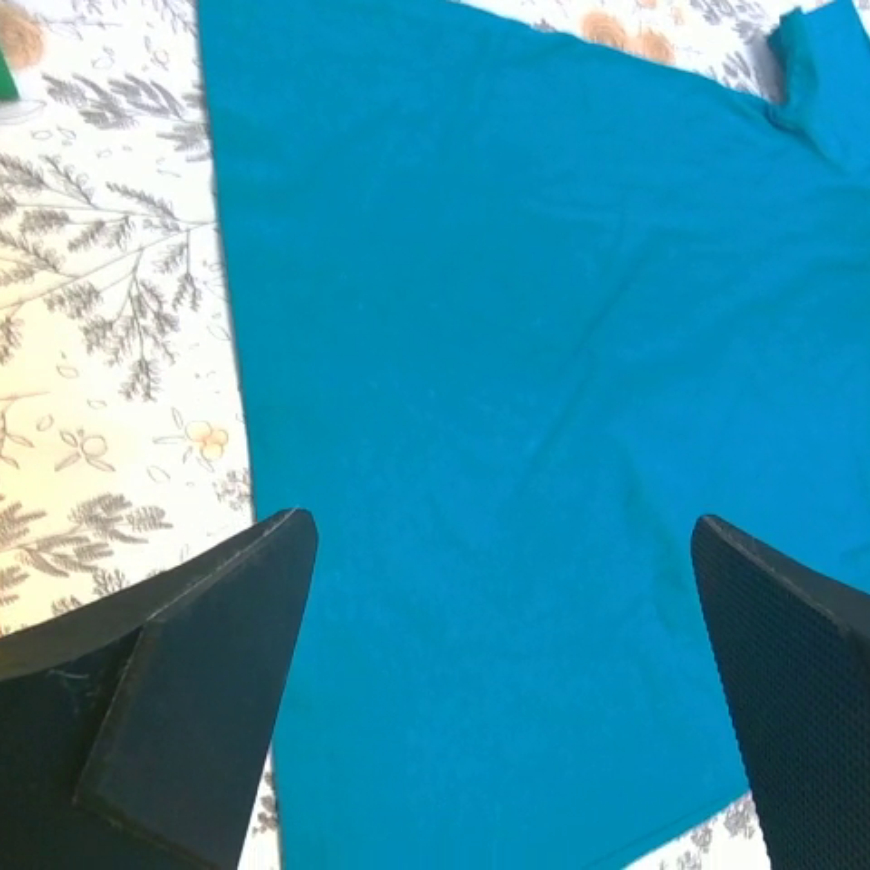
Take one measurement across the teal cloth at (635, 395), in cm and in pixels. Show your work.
Physical size: about 44.1 cm
Edges: (600, 47), (679, 833)
Apparent size = sqrt((679 - 600)^2 + (833 - 47)^2) = 790 px
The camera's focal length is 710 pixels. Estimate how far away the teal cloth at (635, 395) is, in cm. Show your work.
Distance from the camera = focal length * physical size / apparent size = 710 * 44.1 / 790 = 39.6 cm
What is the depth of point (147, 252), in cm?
28.2
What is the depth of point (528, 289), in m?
0.369
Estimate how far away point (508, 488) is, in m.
0.343
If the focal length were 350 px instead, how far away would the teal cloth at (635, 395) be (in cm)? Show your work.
Distance from the camera = focal length * physical size / apparent size = 350 * 44.1 / 790 = 19.5 cm
